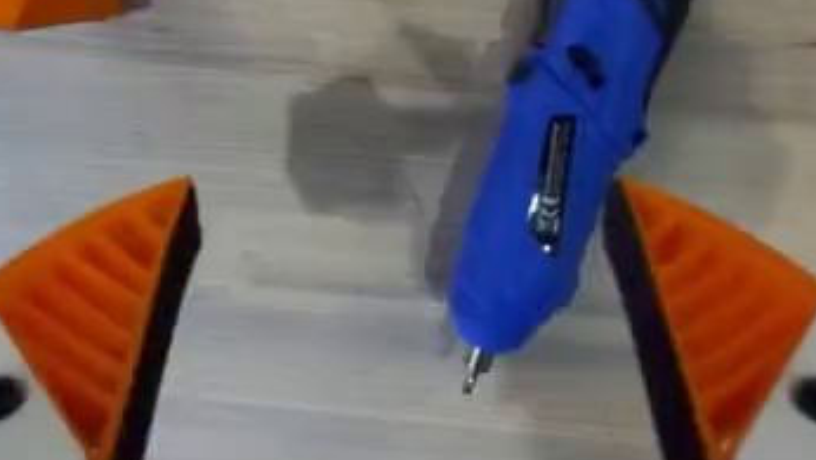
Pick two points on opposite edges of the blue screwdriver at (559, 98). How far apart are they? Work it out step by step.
Real size ≈ 5.1 cm
Endpoints: (507, 81), (644, 127)
Size in pixels = √((644 − 507)² + (127 − 81)²) = 145 px
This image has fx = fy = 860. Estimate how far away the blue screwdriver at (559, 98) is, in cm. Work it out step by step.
Distance from the camera = focal length × real size / size in pixels = 860 × 5.1 / 145 = 30.2 cm
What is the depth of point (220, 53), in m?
0.34
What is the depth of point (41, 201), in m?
0.36
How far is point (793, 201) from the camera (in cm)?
34.7
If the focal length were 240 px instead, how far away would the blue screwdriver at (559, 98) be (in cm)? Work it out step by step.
Distance from the camera = focal length × real size / size in pixels = 240 × 5.1 / 145 = 8.4 cm
